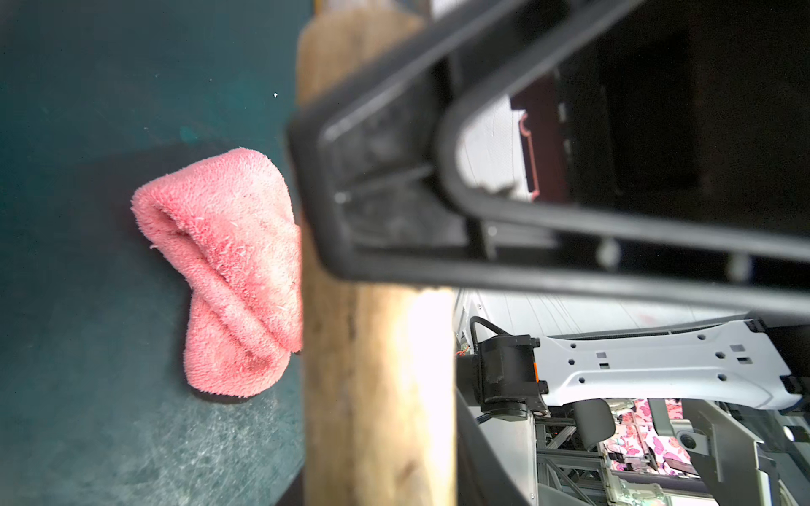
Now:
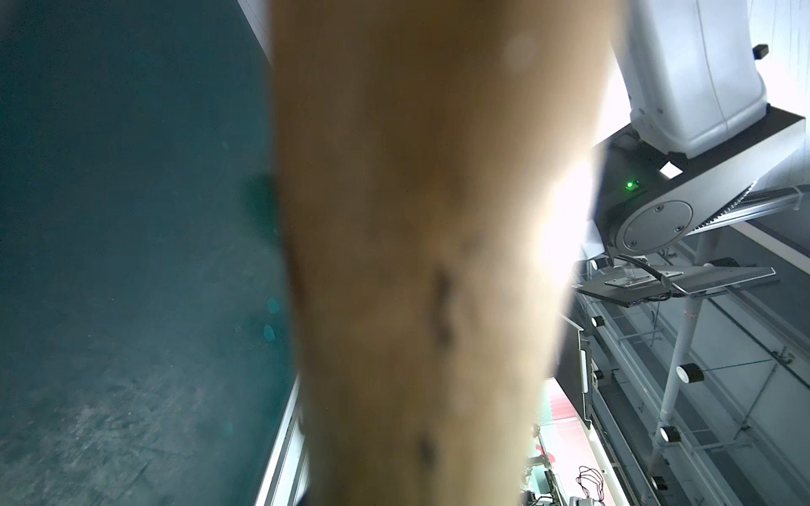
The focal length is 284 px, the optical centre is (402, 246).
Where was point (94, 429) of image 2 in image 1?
[279, 421]
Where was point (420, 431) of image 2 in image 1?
moved
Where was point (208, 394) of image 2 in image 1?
hidden
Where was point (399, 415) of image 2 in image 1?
moved
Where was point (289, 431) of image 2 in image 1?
hidden
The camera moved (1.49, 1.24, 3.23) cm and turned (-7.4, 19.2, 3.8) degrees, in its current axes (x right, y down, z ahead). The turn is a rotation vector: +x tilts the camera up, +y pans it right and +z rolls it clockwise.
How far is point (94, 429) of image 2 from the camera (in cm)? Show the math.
Match in image 1: (279, 421)
Lens distortion: small, but non-square pixels can throw off triangulation
Depth ≈ 15.3 cm
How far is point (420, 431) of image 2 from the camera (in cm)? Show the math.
Match in image 1: it moved, so can't triangulate
Depth ≈ 6.3 cm
